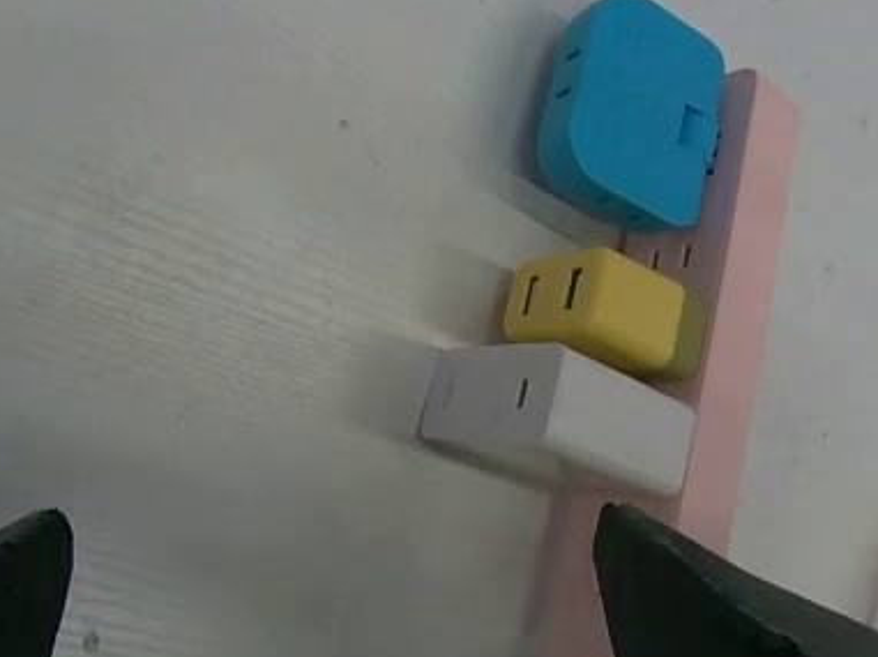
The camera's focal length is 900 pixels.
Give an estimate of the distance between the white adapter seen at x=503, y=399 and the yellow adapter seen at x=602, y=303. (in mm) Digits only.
37
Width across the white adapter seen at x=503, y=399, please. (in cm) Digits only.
2.8
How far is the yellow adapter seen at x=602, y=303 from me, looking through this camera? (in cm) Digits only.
24.2
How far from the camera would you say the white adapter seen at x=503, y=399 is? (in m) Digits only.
0.243
